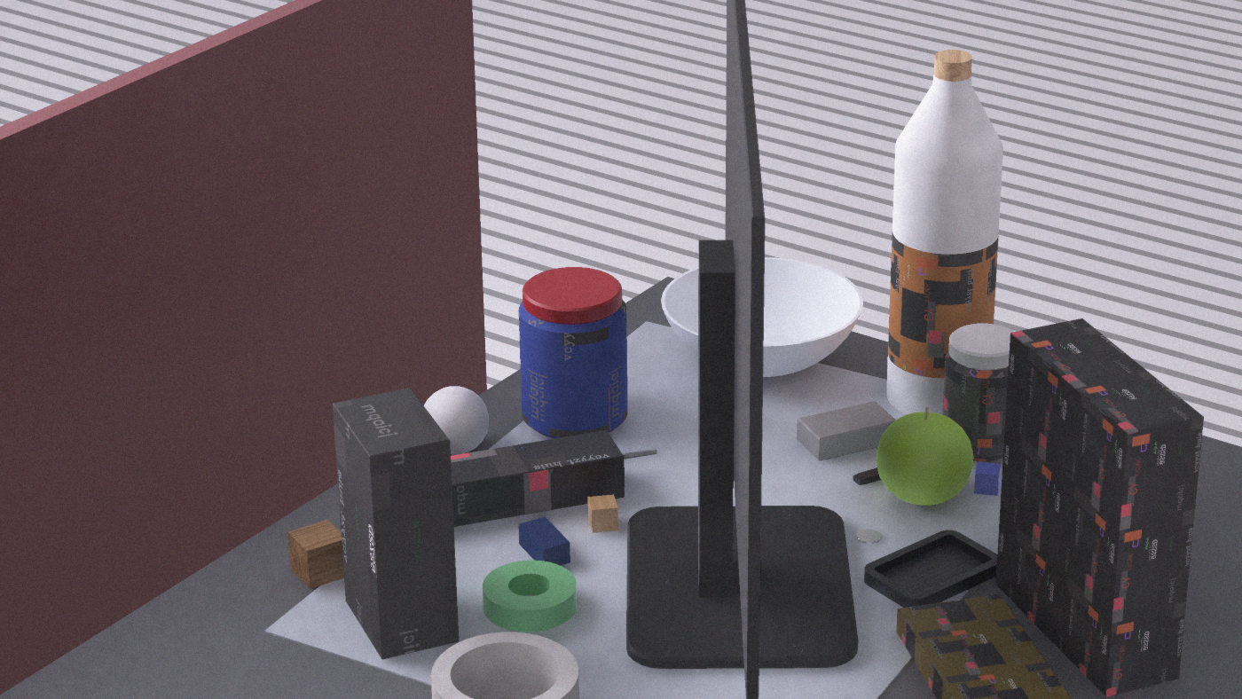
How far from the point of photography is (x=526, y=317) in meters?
2.292

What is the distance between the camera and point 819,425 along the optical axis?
2.296 m

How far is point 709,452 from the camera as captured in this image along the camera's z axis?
2.027 meters

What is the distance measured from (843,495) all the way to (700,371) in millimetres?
288

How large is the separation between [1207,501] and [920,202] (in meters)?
0.333

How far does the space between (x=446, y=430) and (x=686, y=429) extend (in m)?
0.208

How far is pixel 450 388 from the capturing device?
7.509 feet

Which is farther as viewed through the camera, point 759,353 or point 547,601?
point 547,601

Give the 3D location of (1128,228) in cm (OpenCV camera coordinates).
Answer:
(82.1, -19.6, 449.4)

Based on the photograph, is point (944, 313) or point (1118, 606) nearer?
point (1118, 606)

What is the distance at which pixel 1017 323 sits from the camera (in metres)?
4.194

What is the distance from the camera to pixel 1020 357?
6.591 feet

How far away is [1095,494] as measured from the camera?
1940 mm

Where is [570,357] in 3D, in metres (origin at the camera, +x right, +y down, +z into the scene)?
(-0.041, 0.007, 2.280)

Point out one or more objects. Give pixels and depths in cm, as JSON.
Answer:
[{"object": "box", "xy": [1097, 504], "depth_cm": 193.9}, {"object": "bottle", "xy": [941, 232], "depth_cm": 226.8}]

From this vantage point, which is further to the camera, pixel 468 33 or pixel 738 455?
pixel 468 33

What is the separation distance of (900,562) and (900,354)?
0.856 ft

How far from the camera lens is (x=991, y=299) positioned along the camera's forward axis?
232.0cm
